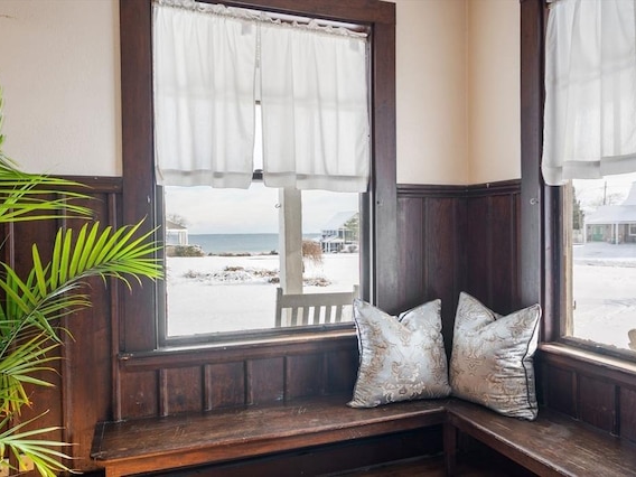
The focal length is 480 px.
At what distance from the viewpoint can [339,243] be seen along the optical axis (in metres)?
2.74

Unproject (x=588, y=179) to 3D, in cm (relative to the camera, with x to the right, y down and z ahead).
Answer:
(124, -27, 216)

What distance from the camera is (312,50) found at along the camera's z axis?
2.58 m

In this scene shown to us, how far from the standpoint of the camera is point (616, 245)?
2098mm

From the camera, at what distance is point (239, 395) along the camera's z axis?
8.05 feet

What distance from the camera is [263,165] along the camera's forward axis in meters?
2.52

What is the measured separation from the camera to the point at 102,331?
228 cm

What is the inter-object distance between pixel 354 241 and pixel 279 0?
1.34 m

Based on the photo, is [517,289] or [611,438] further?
[517,289]

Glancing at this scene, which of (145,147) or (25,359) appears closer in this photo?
(25,359)

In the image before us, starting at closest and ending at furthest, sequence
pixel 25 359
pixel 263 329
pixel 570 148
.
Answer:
pixel 25 359 < pixel 570 148 < pixel 263 329

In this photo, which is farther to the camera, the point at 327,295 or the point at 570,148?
the point at 327,295

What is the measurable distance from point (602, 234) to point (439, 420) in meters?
1.17

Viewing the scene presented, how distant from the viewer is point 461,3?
2.87m

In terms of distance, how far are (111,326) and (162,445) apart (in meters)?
0.61

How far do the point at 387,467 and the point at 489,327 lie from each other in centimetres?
95

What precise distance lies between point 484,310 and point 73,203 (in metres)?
2.05

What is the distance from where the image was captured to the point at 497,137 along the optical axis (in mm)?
2667

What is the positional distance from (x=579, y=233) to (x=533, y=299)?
39 centimetres

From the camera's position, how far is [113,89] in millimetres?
2289

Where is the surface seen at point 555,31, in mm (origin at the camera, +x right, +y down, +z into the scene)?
(1146, -994, 2280)

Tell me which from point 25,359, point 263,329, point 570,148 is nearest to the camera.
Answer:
point 25,359

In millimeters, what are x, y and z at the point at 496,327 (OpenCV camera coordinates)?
(864, 431, 2301)
